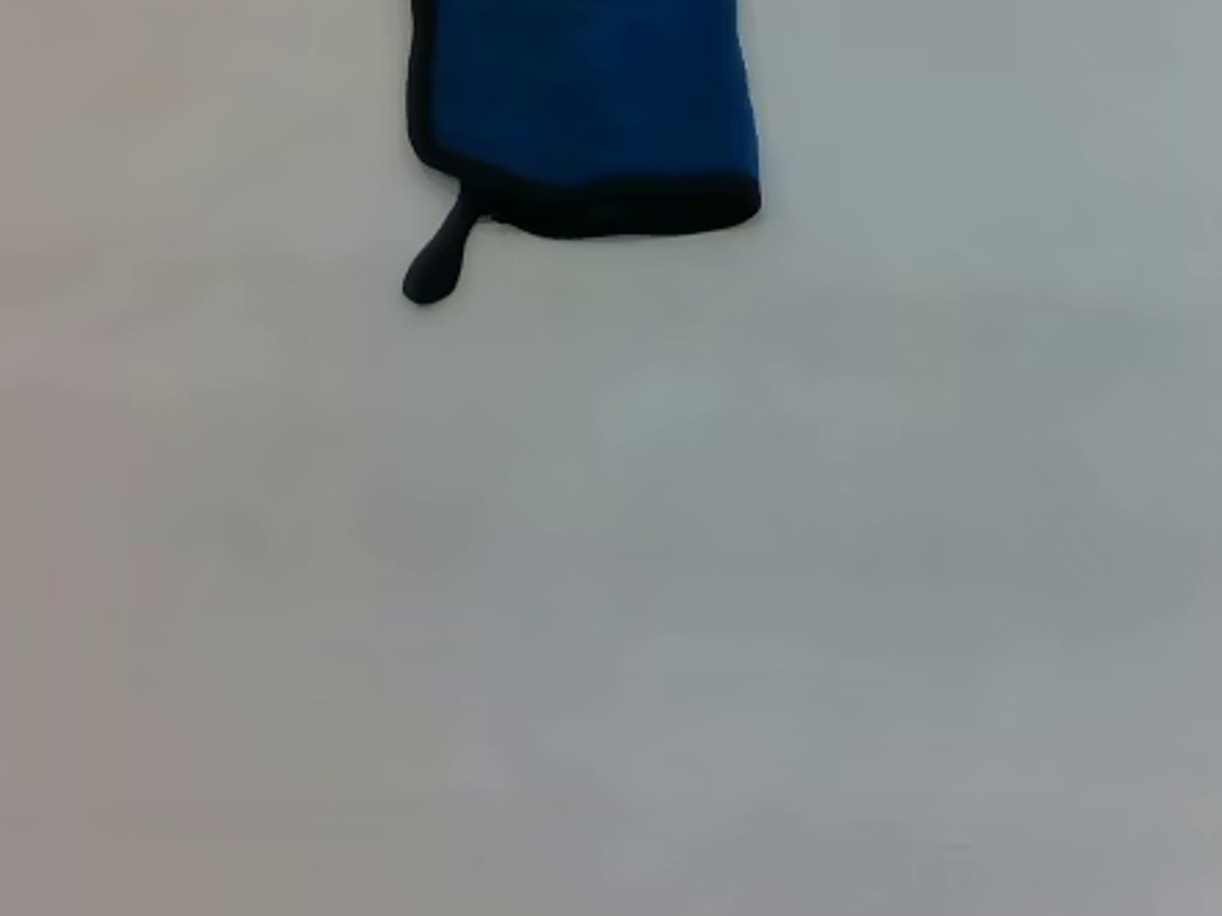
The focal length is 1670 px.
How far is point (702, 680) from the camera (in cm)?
47.7
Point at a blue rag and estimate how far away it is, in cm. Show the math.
Location: (577, 78)
Edge pixels: (408, 128), (750, 109)
Apparent size = sqrt((750 - 408)**2 + (128 - 109)**2) = 343 px
True size ~ 11.3 cm
Distance from the camera = focal length * true size / apparent size = 1670 * 11.3 / 343 = 55.0 cm
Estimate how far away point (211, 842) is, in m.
0.45
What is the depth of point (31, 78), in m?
0.56
